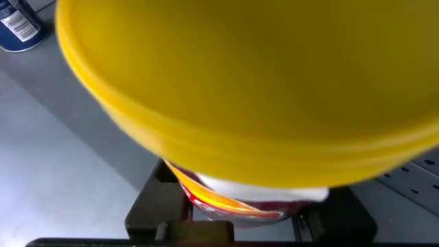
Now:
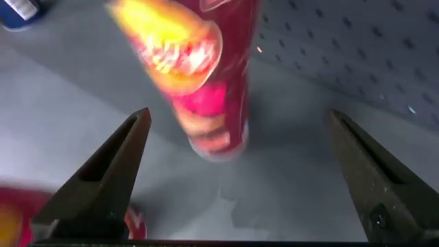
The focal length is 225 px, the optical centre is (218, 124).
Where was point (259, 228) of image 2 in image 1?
out of view
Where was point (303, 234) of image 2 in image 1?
out of view
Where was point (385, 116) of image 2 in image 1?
[419, 213]
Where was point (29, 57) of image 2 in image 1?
[23, 84]
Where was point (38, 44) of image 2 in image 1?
[35, 71]
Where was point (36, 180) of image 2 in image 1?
out of view
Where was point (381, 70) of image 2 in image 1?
[421, 165]
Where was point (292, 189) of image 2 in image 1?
out of view
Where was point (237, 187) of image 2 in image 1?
out of view
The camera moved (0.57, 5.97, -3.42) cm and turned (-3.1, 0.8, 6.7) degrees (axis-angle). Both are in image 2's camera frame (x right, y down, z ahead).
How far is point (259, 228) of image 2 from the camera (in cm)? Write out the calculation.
In image 1: out of view, so can't triangulate
Depth ≈ 21.1 cm
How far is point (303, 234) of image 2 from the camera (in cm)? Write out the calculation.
In image 1: out of view, so can't triangulate
Depth ≈ 20.7 cm
